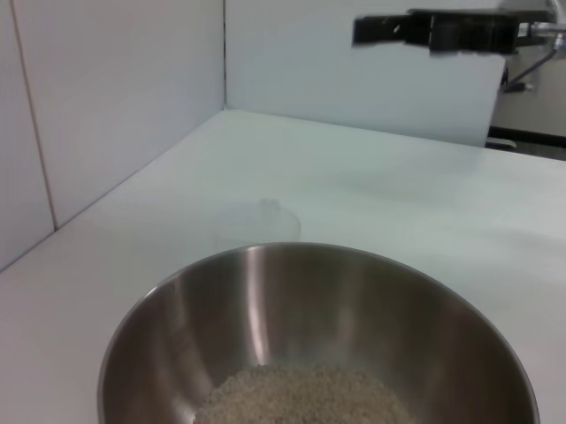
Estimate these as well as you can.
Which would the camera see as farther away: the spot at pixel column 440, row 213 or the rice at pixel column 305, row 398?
the spot at pixel column 440, row 213

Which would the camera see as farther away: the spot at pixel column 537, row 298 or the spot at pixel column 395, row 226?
the spot at pixel column 395, row 226

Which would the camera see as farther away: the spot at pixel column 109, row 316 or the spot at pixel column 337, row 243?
the spot at pixel column 337, row 243

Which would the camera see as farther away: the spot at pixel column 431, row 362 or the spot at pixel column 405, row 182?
the spot at pixel column 405, row 182

